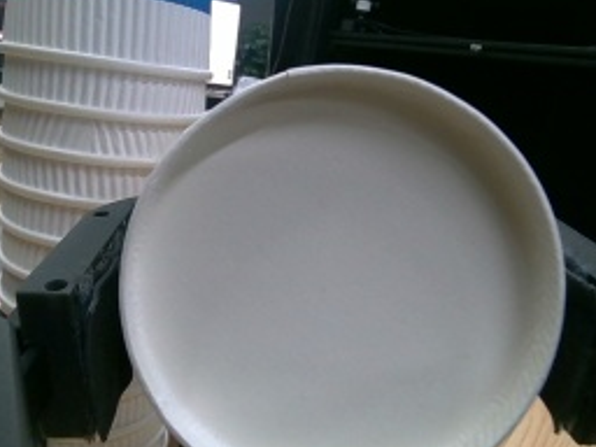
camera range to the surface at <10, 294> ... 0.183 m
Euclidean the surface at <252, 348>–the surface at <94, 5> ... 0.127 m
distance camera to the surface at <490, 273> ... 0.083 m
